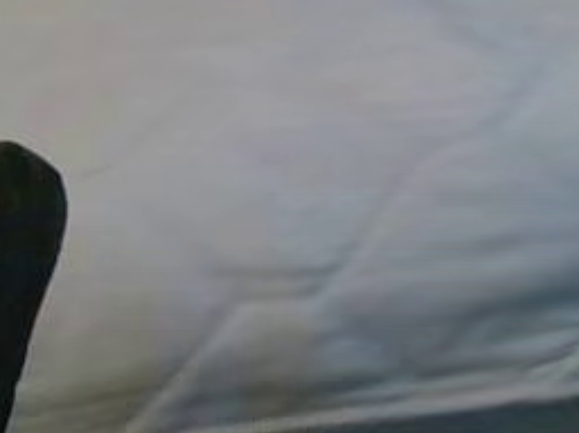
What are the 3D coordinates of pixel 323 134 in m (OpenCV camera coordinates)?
(0.017, -0.041, 0.461)

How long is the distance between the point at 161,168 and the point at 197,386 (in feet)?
0.362

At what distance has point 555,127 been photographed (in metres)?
0.452

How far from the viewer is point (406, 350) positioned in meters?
0.431

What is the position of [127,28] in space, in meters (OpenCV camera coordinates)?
(-0.096, -0.111, 0.538)

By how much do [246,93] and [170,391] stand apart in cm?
16.3

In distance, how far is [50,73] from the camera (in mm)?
513

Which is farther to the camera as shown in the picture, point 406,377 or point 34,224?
point 406,377

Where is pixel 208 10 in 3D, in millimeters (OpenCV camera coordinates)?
(-49, -123, 542)

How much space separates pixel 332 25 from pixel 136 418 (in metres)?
0.242

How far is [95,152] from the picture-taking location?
0.464 metres

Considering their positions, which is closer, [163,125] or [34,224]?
[34,224]

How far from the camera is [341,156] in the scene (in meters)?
0.452

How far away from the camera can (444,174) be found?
0.444 metres

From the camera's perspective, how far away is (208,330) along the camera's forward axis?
1.378 feet

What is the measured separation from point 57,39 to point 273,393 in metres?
0.256

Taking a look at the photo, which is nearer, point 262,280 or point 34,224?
point 34,224

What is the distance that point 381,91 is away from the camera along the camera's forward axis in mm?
475

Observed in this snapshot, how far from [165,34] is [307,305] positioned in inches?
7.68

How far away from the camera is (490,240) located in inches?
17.11

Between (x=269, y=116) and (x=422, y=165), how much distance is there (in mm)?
83
